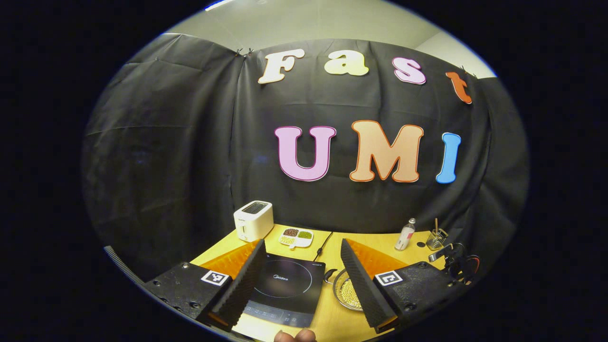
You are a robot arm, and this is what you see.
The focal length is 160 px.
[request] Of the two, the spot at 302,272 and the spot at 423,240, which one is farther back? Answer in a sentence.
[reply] Looking at the spot at 302,272 and the spot at 423,240, the one further back is the spot at 423,240.
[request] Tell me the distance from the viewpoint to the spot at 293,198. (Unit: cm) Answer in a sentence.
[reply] In this image, the depth of the spot at 293,198 is roughly 77.2 centimeters.
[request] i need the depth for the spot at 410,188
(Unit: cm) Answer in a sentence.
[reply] The camera depth at the spot at 410,188 is 60.5 centimeters.
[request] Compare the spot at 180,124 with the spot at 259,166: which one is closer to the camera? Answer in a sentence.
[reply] Comparing how far the spot at 180,124 and the spot at 259,166 are from the camera, the nearer is the spot at 180,124.
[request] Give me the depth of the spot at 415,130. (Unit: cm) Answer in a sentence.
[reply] The distance between the camera and the spot at 415,130 comes out to 52.7 centimeters.
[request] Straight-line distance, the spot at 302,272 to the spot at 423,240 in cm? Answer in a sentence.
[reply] The 3D distance between the spot at 302,272 and the spot at 423,240 comes to 66.3 centimeters.
